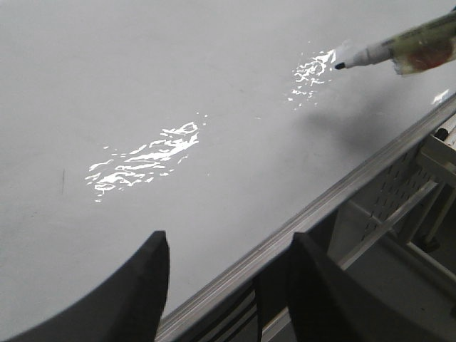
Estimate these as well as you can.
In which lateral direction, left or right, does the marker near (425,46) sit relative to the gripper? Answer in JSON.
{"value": "right"}
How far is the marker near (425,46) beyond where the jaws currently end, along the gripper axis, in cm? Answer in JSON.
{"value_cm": 14.8}
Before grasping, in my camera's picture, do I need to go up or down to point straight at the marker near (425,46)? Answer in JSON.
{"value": "up"}
